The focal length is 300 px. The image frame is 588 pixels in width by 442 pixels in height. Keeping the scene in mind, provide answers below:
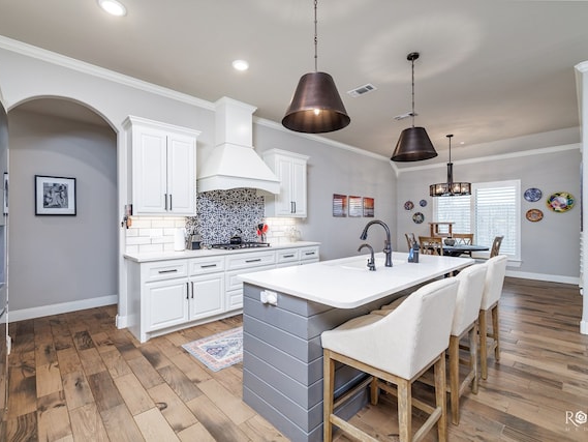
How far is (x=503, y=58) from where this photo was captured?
10.5 ft

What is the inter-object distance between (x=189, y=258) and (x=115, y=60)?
2.27 meters

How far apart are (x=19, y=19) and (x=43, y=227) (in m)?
2.56

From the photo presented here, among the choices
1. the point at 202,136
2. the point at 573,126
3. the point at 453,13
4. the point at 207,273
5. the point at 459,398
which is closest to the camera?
the point at 459,398

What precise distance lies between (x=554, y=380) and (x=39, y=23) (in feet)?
17.1

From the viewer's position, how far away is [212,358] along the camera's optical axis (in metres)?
2.73

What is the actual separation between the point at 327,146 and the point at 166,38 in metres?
3.83

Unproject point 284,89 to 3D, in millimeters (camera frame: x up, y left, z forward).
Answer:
(1725, 124, 3892)

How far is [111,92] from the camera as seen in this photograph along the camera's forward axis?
3.42 metres

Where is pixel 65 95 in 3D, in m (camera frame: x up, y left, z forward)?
(1.33, 2.42, 3.11)

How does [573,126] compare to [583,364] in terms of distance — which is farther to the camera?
[573,126]

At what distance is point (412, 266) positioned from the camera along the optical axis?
254cm

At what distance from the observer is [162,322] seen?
319cm

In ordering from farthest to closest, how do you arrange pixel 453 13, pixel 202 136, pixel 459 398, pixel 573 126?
pixel 573 126
pixel 202 136
pixel 453 13
pixel 459 398

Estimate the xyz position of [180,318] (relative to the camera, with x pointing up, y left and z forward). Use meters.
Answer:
(-1.10, 1.28, 3.32)

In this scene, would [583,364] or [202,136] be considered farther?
[202,136]

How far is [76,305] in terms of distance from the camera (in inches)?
165

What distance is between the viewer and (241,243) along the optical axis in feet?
13.8

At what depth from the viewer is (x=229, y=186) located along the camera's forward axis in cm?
381

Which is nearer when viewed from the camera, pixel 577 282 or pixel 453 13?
pixel 453 13

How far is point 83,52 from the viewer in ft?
9.79

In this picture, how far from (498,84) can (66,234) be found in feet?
20.1

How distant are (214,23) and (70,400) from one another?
3.20m
